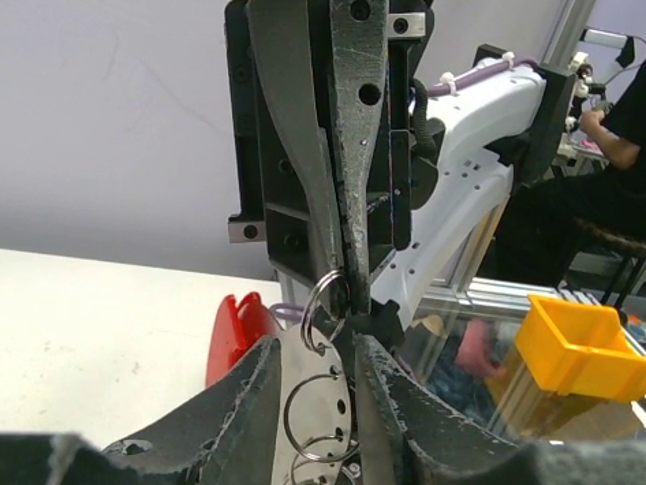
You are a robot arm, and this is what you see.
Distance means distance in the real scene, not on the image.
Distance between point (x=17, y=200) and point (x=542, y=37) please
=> 71.7 cm.
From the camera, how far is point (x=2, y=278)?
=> 62.7 cm.
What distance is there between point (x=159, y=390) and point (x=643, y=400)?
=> 62.7 cm.
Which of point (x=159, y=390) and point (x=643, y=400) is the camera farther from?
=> Point (x=643, y=400).
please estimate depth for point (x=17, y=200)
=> 70.4 cm.
